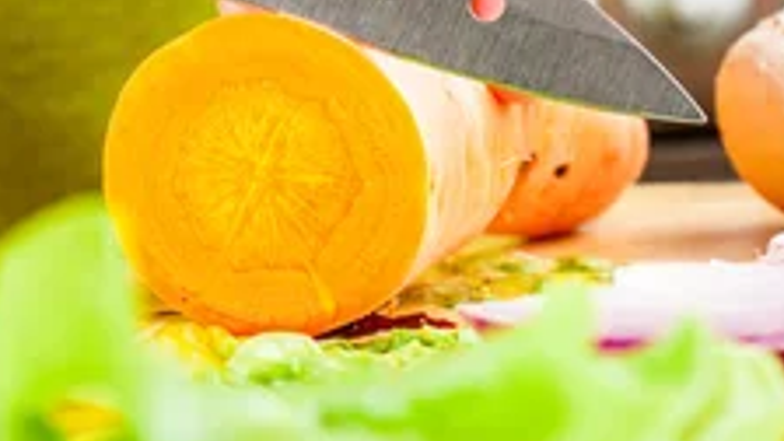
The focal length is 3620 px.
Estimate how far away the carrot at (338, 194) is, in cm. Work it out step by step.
Edge pixels: (101, 168), (520, 168)
Actual size ≈ 6.6 cm
Size in pixels = 520 − 101 = 419 px
Depth = focal length × actual size ÷ size in pixels = 3620 × 6.6 ÷ 419 = 57.0 cm
